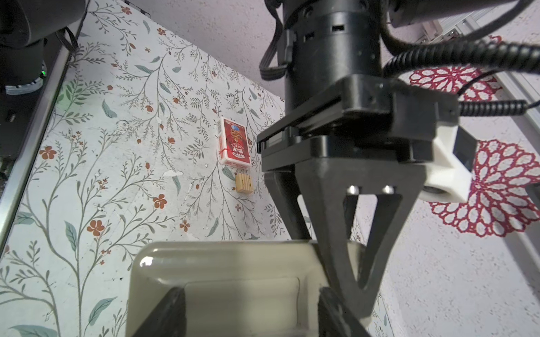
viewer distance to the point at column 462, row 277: 55.8cm.
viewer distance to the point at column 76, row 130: 26.2cm.
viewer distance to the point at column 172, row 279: 8.9cm.
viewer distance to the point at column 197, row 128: 40.4cm.
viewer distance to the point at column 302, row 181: 12.3cm.
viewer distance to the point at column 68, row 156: 24.5cm.
